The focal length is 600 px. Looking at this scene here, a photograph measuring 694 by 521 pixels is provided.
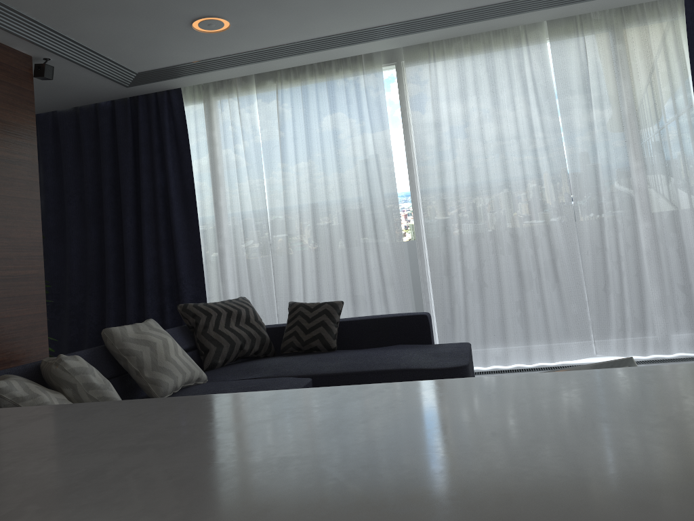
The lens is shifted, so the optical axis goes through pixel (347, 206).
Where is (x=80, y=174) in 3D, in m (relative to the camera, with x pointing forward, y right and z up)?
(5.38, -2.40, 0.29)

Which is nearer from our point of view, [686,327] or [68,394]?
[68,394]

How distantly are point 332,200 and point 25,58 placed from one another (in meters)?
2.44

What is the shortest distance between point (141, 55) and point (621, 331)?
13.1 ft

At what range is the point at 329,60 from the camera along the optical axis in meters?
4.88

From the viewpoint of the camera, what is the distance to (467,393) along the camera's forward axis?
48cm

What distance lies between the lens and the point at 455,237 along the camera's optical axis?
4.65 meters

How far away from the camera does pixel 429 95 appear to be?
15.7 feet

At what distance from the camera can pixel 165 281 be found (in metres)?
5.09

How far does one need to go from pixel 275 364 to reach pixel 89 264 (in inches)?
98.8

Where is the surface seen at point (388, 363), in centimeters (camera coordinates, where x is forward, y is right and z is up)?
(335, 23, -87)

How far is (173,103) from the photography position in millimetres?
5204

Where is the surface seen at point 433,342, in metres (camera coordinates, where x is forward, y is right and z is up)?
(4.07, 0.59, -0.92)

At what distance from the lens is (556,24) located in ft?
15.0

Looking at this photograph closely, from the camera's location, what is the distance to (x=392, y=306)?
4730 millimetres

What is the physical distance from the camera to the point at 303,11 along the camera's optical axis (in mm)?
3920

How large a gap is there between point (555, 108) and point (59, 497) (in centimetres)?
463

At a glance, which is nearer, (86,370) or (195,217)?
(86,370)

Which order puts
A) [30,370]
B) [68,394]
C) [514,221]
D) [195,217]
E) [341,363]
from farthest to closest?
[195,217] > [514,221] > [341,363] > [30,370] > [68,394]

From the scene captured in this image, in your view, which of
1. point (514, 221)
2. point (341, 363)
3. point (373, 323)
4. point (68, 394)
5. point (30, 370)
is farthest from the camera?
point (514, 221)

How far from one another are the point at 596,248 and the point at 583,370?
4.22 m

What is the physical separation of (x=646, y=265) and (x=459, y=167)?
153cm

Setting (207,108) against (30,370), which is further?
(207,108)
